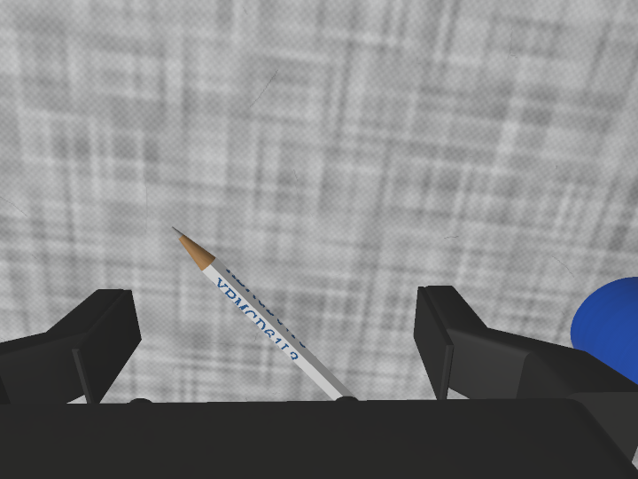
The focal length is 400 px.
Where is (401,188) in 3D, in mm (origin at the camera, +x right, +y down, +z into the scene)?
(26, -16, 127)

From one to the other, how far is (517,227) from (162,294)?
121mm

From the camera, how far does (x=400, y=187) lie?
0.13 metres

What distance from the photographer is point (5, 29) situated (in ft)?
0.36

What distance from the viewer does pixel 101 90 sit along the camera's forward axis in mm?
116

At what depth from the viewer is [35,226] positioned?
0.426ft

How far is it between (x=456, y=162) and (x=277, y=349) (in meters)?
0.09

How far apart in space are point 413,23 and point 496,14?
0.075 ft

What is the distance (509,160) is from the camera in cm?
12.4

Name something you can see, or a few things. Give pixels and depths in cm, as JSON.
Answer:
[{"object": "pencil", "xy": [263, 318], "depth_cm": 13.4}]

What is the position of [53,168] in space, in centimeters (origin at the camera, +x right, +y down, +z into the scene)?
(-8.1, -2.2, 12.4)

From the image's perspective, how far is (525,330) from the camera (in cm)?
14.5

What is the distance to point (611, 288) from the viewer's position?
136 mm

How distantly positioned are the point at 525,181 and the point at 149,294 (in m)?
0.13

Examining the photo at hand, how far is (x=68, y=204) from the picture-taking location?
0.13 m

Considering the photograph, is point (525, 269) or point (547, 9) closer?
point (547, 9)
